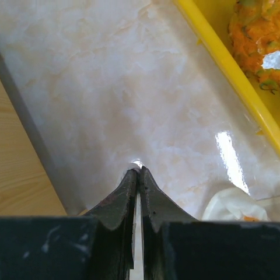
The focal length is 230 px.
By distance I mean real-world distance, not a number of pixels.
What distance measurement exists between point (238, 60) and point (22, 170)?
9.41 inches

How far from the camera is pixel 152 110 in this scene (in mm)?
286

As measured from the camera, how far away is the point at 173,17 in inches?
10.98

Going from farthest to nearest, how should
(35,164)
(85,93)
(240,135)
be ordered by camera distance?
(85,93)
(240,135)
(35,164)

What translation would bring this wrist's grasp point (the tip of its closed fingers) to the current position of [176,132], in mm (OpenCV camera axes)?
(45, -31, 134)

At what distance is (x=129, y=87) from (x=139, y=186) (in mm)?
195

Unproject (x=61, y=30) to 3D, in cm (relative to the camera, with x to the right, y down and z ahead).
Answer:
(-10.3, -14.3, 30.1)

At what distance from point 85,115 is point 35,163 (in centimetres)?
8.7

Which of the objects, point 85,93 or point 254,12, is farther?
point 85,93

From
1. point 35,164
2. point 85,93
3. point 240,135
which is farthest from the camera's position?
point 85,93

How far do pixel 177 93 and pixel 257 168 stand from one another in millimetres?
133

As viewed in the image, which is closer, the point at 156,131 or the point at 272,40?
the point at 272,40

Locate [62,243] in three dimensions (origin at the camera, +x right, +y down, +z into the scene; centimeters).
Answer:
(-1.1, 1.4, 3.1)

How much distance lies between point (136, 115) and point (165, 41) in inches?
3.89

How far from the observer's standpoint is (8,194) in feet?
0.638

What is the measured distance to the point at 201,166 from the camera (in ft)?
0.915

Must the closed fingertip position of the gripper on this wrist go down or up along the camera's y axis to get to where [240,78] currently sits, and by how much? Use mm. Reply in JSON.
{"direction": "up", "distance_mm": 79}

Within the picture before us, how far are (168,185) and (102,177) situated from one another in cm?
8.6

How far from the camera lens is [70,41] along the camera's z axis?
299 millimetres

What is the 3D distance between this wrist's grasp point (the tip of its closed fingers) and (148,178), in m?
0.024

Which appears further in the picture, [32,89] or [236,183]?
[32,89]

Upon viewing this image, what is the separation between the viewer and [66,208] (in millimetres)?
307

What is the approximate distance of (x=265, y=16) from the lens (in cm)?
18.3

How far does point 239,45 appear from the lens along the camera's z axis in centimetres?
21.2

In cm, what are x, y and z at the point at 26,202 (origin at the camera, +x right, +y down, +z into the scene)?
(-10.4, 5.7, 20.8)

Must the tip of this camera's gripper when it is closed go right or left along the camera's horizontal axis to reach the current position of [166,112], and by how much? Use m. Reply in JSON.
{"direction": "right", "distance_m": 0.033}

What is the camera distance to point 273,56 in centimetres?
19.1
